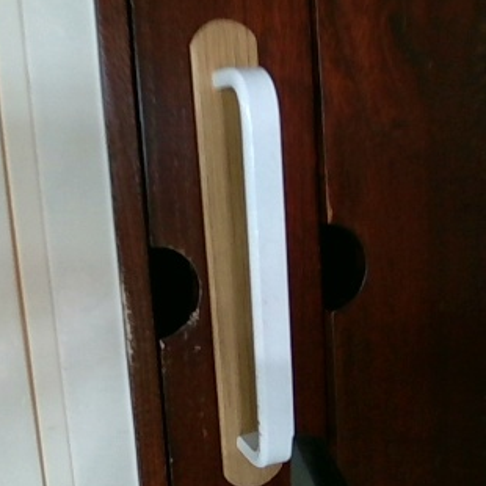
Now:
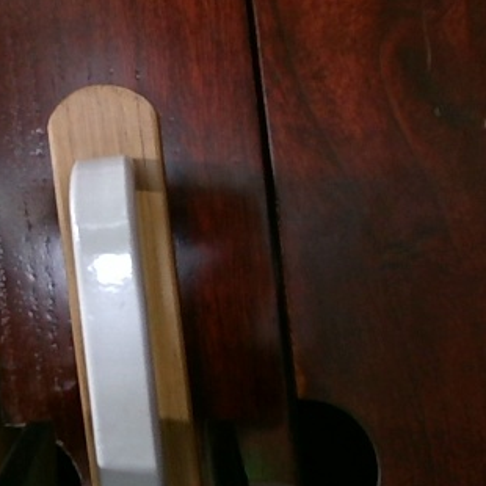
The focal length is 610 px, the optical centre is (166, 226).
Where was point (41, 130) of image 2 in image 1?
[184, 48]
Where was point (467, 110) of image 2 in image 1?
[421, 55]
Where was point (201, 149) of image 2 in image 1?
[280, 68]
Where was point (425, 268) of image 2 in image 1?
[395, 147]
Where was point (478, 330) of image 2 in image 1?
[419, 183]
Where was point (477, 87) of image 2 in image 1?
[427, 42]
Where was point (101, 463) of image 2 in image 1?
[252, 249]
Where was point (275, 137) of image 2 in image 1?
[322, 63]
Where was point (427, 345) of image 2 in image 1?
[393, 192]
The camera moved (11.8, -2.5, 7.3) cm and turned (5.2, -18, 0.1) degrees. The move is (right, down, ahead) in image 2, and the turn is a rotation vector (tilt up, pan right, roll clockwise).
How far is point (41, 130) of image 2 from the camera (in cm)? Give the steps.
Match in image 1: (184, 48)
Lens distortion: small
Without the rotation = (184, 48) rotated by (-5.2, 18, -0.1) degrees = (381, 98)
Shift in x = 381 - 41 = 340 px
Pixels from centre = 381 - 166 = 215 px
Depth = (focal length * move right - pixels from centre * move ahead) / shift = (610 * 11.8 - 215 * 7.3) / 340 = (7198 - 1569.5) / 340 = 5628.5 / 340 = 16.6 cm
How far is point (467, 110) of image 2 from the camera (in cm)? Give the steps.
Match in image 1: (421, 55)
Lens distortion: small
Without the rotation = (421, 55) rotated by (-5.2, 18, -0.1) degrees = (680, 84)
Shift in x = 680 - 467 = 213 px
Pixels from centre = 680 - 166 = 514 px
Depth = (focal length * move right - pixels from centre * move ahead) / shift = (610 * 11.8 - 514 * 7.3) / 213 = (7198 - 3752.2) / 213 = 3445.8 / 213 = 16.2 cm
